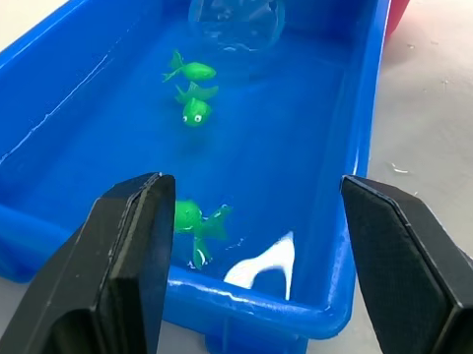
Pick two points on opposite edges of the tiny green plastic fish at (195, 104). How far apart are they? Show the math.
Real size ≈ 2.2 cm
Endpoints: (177, 101), (211, 108)
Size in the image = sqrt((211 - 177)^2 + (108 - 101)^2) = 35 px
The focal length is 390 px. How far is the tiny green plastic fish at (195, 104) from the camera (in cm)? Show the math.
Depth = focal length * real size / size in the image = 390 * 2.2 / 35 = 24.5 cm
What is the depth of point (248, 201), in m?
0.195
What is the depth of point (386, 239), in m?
0.072
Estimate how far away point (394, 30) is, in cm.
36.1
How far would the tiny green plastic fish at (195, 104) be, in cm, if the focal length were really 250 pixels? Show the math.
Depth = focal length * real size / size in the image = 250 * 2.2 / 35 = 15.7 cm
